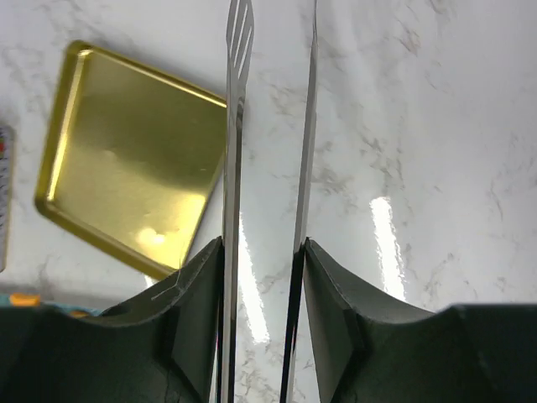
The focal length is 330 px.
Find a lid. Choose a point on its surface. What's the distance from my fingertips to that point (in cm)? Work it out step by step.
Where the fingertips would meet: at (262, 248), depth ≈ 14.9 cm
Lid: at (126, 193), depth ≈ 31.2 cm
Ahead = object depth − fingertip depth = 31.2 − 14.9 = 16.3 cm
Right of the fingertips ≈ -13.2 cm
Down from the fingertips ≈ -2.9 cm
Straight-line distance = √(ahead² + right² + down²) = √(16.3² + (-13.2)² + (-2.9)²) = 21.2 cm
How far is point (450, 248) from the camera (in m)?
0.251
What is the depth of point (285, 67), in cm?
26.3
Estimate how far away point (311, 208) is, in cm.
27.3
